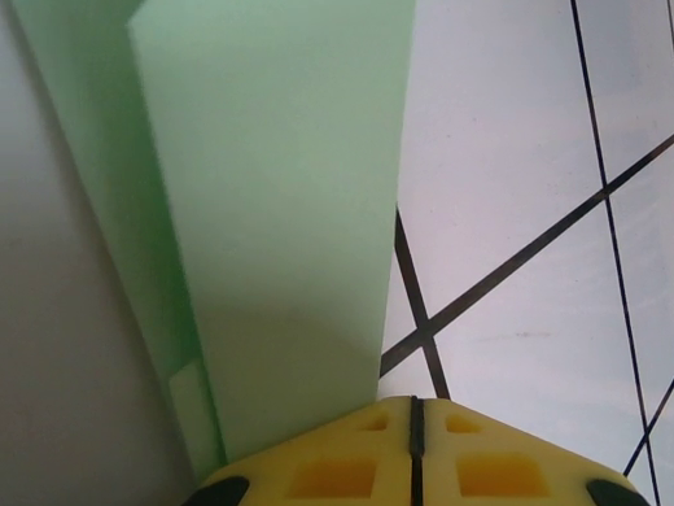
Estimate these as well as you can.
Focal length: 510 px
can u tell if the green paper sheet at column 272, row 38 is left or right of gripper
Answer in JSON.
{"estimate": "left"}
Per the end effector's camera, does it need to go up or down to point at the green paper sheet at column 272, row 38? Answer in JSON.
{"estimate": "up"}
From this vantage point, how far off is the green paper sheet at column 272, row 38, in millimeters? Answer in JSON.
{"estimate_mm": 68}
